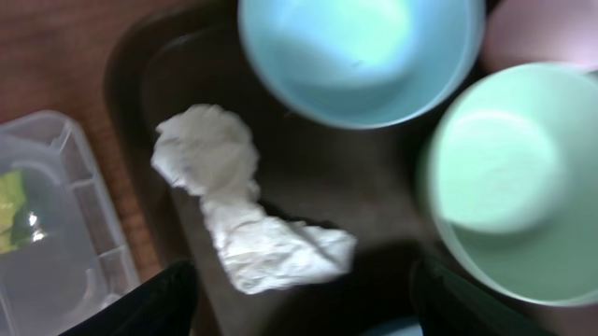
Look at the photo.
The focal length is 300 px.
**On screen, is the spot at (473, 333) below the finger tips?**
Yes.

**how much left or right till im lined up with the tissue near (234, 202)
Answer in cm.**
Left: 3.6 centimeters.

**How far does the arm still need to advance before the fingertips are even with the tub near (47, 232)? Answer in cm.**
About 7.4 centimeters.

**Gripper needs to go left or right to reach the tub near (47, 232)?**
Left.

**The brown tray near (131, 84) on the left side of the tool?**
Yes.

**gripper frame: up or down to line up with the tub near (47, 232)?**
Down.

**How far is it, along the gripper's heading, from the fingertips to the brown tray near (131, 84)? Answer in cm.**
About 12.4 centimeters.

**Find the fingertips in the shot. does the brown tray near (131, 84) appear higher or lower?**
Higher.

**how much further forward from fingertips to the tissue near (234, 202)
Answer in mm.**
About 69 millimeters.

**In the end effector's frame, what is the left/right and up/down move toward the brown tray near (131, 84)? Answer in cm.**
Left: 10.7 centimeters; up: 3.6 centimeters.

